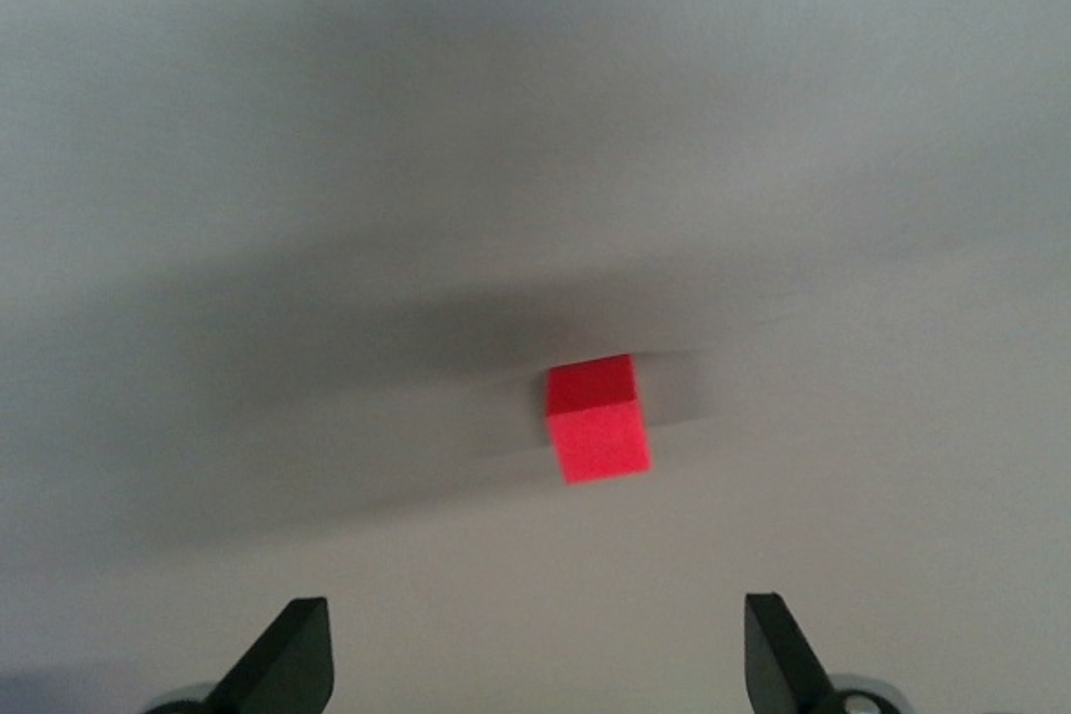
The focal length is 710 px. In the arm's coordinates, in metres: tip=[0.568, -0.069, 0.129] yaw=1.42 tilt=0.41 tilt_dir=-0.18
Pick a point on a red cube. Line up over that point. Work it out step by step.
Red cube: at (594, 418)
Spot straight below the gripper: (558, 323)
Error right in the picture ≈ 0.014 m
Error up in the picture ≈ -0.023 m
Picture right, in the arm's axes = (cos(yaw), sin(yaw)) = (cos(1.42), sin(1.42)) = (0.150, 0.989)
Picture up, in the arm's axes = (-sin(yaw), cos(yaw)) = (-0.989, 0.150)
Move = error right × picture right + error up × picture up = 0.014 × (0.150, 0.989) + (-0.023) × (-0.989, 0.150) = (0.025, 0.010) m
Goal = tip + move = (0.568, -0.069) + (0.025, 0.010) = (0.593, -0.059) m
Length of the move = √(0.025² + 0.010²) = 0.027 m
Lined up already (within 0.02 m)? 0.027 ≥ 0.02, so no
